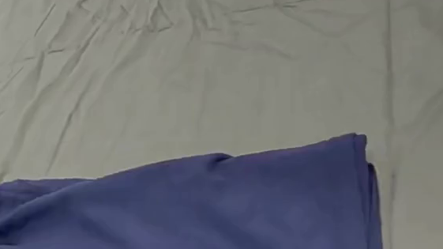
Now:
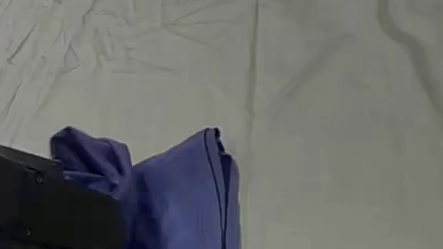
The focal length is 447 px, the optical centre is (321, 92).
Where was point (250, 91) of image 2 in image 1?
[388, 98]
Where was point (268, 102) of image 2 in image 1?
[411, 114]
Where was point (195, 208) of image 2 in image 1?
[333, 215]
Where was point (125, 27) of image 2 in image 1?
out of view
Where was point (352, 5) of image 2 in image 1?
out of view
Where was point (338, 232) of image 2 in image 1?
out of view
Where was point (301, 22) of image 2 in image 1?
[441, 36]
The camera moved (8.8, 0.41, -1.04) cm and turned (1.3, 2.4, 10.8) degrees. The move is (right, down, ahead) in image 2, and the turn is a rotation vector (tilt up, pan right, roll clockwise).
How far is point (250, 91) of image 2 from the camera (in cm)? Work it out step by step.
In image 1: (388, 98)
Lens distortion: small
Without the rotation = (388, 98) rotated by (-1.3, -2.4, -10.8) degrees = (370, 97)
Disparity in x = 370 − 250 = 120 px
Pixels from centre = 370 − 321 = 49 px
Depth = (focal length × move right − pixels from centre × move ahead) ÷ disparity = (447 × 8.8 − 49 × (-1.04)) ÷ 120 = (3933.6 − (-50.96)) ÷ 120 = 3984.56 ÷ 120 = 33.2 cm
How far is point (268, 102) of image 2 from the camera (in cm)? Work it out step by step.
In image 1: (411, 114)
Lens distortion: small
Without the rotation = (411, 114) rotated by (-1.3, -2.4, -10.8) degrees = (395, 109)
Disparity in x = 395 − 268 = 127 px
Pixels from centre = 395 − 321 = 74 px
Depth = (focal length × move right − pixels from centre × move ahead) ÷ disparity = (447 × 8.8 − 74 × (-1.04)) ÷ 127 = (3933.6 − (-76.96)) ÷ 127 = 4010.56 ÷ 127 = 31.6 cm
